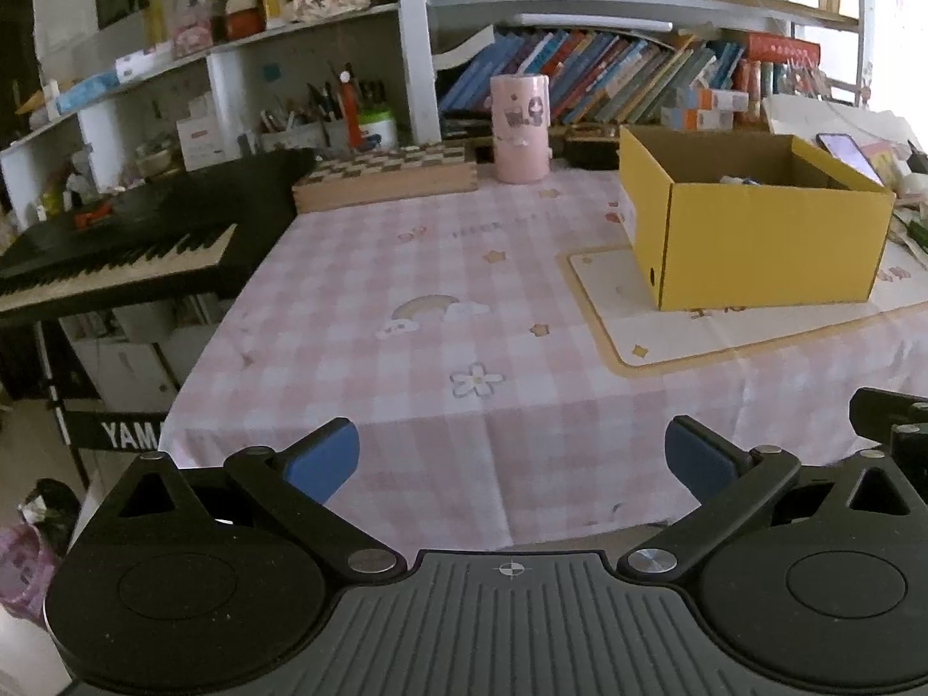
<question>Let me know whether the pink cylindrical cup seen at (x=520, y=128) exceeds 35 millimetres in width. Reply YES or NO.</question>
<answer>YES</answer>
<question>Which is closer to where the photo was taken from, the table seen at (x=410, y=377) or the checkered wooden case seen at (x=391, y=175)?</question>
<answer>Pretty sure it's the table.</answer>
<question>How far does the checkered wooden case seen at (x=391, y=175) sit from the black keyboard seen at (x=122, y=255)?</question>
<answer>Looks like 491 millimetres.</answer>
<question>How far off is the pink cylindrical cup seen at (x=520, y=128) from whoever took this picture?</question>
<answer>About 667 millimetres from the camera.</answer>
